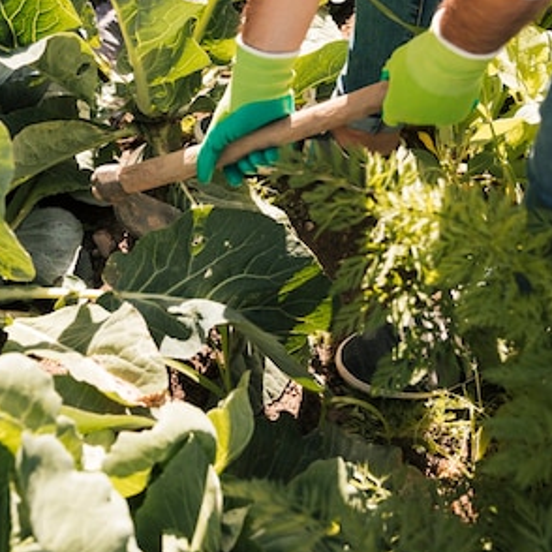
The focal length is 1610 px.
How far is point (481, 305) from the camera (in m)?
1.704
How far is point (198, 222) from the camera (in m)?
1.994
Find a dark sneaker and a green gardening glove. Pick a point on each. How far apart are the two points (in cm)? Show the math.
Dark sneaker: pixel (368, 363), depth: about 212.6 cm
Green gardening glove: pixel (248, 111), depth: about 194.2 cm
Offset across the image: about 36.3 cm
Depth offset = 212.6 - 194.2 = 18.4 cm
Total distance = sqrt(offset across the image^2 + depth offset^2) = sqrt(36.3^2 + 18.4^2) = 40.7 cm
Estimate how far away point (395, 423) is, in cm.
210.1
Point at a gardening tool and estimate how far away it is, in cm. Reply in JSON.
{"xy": [186, 160], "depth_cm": 202.1}
